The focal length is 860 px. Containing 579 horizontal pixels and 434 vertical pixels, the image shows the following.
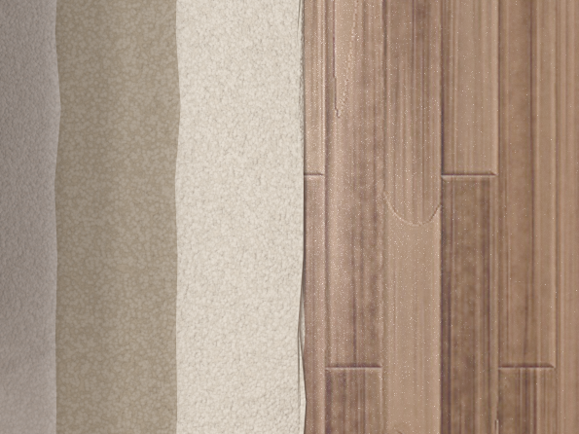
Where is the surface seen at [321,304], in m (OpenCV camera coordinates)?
(0.05, 0.13, 1.28)

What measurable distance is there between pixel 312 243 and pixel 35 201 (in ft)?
1.36

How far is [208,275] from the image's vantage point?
4.19ft

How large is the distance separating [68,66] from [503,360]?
78cm

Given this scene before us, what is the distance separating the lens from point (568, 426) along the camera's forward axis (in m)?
1.28

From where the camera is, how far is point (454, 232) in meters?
1.29

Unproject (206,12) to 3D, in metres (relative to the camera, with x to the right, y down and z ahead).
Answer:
(-0.12, -0.30, 1.29)

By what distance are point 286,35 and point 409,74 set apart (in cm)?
19

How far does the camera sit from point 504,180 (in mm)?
1290

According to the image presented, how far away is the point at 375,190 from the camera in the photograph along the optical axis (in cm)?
129

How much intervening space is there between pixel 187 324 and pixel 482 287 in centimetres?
44

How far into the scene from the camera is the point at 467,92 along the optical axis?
1.29 metres

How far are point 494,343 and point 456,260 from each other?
0.14m

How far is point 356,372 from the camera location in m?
1.28

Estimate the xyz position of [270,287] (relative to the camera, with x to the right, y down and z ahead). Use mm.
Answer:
(-29, 104, 1271)

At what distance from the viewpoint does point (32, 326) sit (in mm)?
1274

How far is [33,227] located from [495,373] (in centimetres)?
72

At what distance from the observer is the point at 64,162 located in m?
1.28
